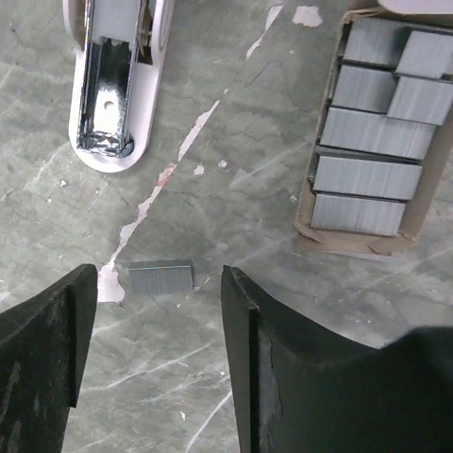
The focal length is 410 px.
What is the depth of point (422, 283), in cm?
15.9
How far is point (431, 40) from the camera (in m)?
0.12
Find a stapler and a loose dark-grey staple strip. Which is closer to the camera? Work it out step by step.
Stapler: at (114, 85), depth ~ 12.7 cm
Loose dark-grey staple strip: at (160, 276), depth ~ 16.9 cm
Comparison: 12.7 < 16.9
Closer: stapler
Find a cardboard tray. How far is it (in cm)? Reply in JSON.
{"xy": [312, 170], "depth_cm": 14.4}
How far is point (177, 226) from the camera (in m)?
0.16
